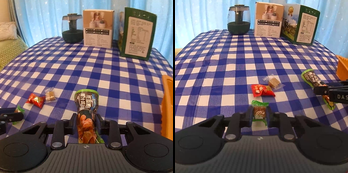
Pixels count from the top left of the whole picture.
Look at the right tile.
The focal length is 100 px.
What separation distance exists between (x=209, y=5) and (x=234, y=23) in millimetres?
456

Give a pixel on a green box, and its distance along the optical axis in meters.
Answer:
[301, 24], 0.356 meters

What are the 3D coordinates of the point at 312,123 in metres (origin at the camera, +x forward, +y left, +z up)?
(0.076, -0.046, -0.033)

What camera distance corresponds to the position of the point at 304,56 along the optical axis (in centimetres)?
35.0

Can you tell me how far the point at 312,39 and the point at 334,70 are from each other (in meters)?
0.204

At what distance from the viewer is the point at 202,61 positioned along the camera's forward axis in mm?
270

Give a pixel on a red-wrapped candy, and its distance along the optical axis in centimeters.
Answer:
[262,90], 19.7 centimeters

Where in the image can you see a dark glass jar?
(238, 20)

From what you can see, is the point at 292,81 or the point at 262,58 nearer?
the point at 292,81

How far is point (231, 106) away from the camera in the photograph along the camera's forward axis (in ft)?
0.605

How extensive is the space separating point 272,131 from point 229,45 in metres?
0.341

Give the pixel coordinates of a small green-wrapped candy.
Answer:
[259, 112]

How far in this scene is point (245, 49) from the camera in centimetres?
34.0

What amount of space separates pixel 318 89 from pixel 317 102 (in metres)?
0.046

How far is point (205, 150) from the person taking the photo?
42 mm

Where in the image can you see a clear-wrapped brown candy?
[273, 82]

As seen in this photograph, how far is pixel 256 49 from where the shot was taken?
1.128 ft

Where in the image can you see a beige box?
(268, 20)

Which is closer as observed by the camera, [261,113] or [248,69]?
[261,113]

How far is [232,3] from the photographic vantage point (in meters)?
0.528

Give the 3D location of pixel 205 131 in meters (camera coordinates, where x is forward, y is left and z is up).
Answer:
(0.059, 0.041, -0.034)

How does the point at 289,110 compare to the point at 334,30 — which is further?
the point at 334,30

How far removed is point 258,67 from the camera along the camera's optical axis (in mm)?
274
